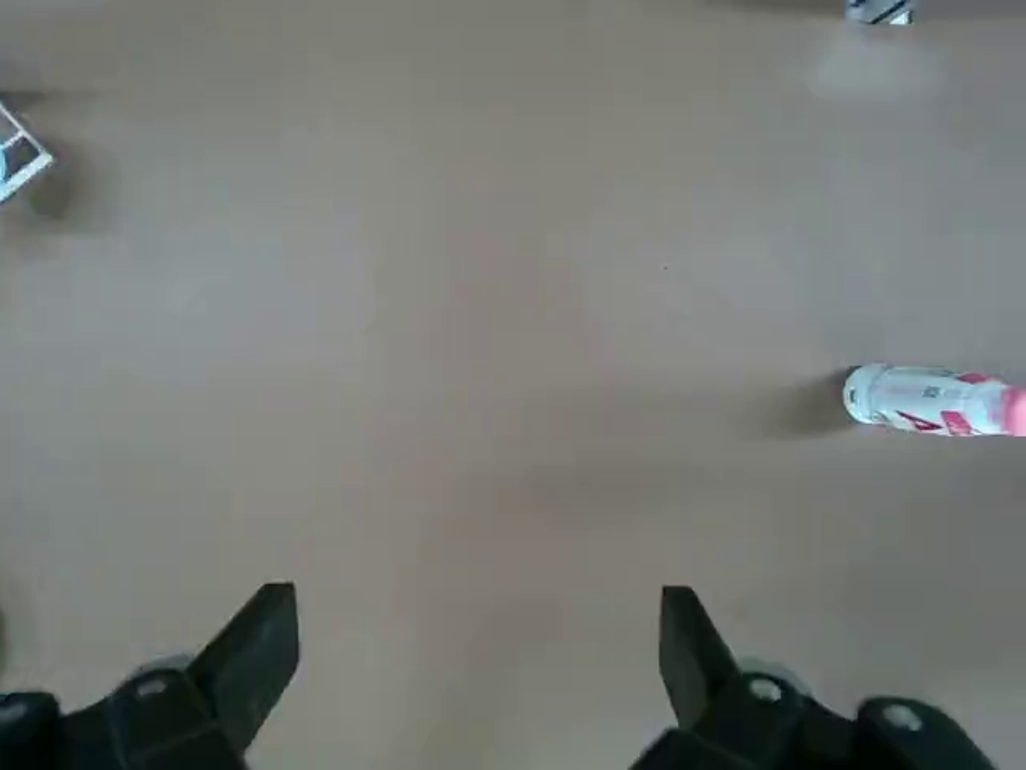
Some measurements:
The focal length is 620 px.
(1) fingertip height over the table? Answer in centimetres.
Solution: 49.0cm
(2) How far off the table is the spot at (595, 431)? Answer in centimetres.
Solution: 0.0cm
